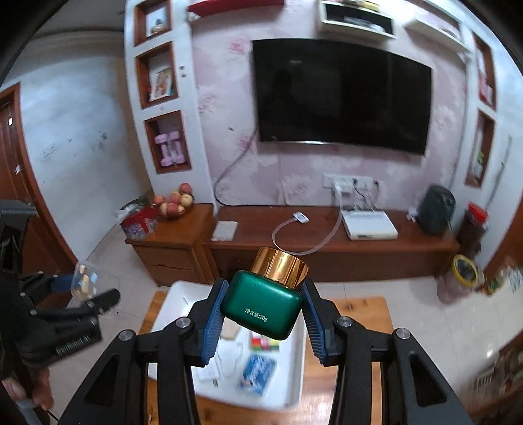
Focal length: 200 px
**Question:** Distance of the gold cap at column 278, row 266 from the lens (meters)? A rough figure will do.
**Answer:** Seen from the camera, the gold cap at column 278, row 266 lies at a depth of 0.11 meters.

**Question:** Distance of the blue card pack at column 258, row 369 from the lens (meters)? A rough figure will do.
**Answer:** Seen from the camera, the blue card pack at column 258, row 369 lies at a depth of 0.32 meters.

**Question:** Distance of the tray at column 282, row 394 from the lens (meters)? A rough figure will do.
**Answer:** Seen from the camera, the tray at column 282, row 394 lies at a depth of 0.30 meters.

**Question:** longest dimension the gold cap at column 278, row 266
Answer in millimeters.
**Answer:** In real life, the gold cap at column 278, row 266 is about 31 millimeters long.

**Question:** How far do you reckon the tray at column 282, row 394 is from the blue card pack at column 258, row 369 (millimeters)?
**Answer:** A straight line from the tray at column 282, row 394 to the blue card pack at column 258, row 369 would be 75 millimeters long.

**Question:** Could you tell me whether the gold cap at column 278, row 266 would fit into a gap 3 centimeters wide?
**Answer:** yes

